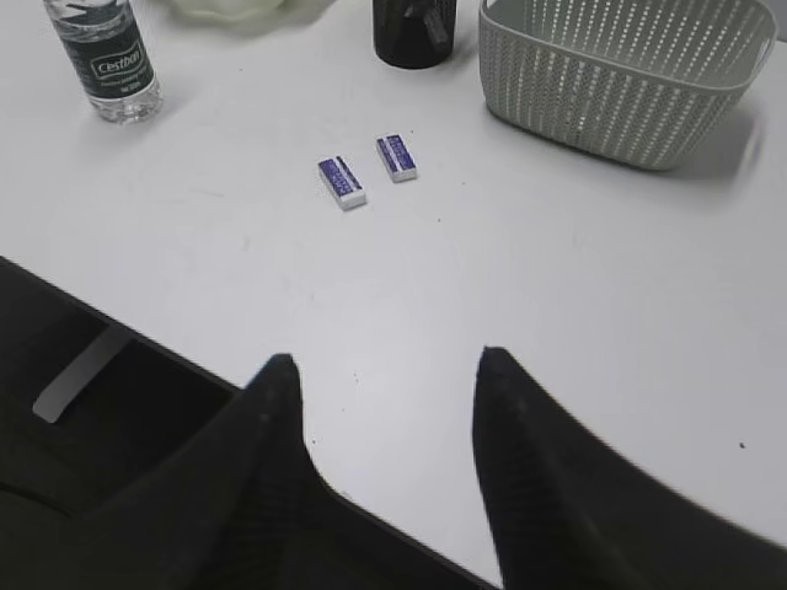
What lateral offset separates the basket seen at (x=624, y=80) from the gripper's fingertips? Roughly 6.6 inches right.
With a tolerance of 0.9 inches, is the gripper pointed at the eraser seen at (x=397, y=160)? No
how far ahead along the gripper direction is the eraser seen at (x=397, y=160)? Approx. 14.5 inches.
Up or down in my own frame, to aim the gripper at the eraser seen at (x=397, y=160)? It's down in the gripper's frame.
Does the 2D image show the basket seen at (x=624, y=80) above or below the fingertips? In the 2D image, the basket seen at (x=624, y=80) is above the fingertips.
